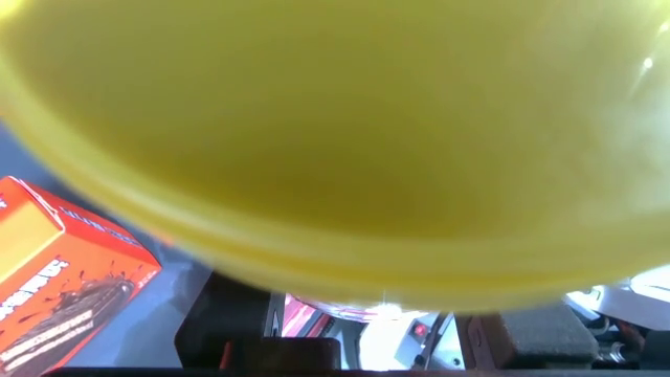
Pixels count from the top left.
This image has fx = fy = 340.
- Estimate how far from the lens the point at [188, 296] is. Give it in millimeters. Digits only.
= 222
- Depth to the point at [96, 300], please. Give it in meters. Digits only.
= 0.188
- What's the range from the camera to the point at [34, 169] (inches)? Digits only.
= 9.6
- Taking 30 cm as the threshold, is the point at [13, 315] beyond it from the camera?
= No.
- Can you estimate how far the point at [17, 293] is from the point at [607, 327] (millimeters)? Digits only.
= 451
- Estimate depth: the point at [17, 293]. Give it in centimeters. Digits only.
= 14.1
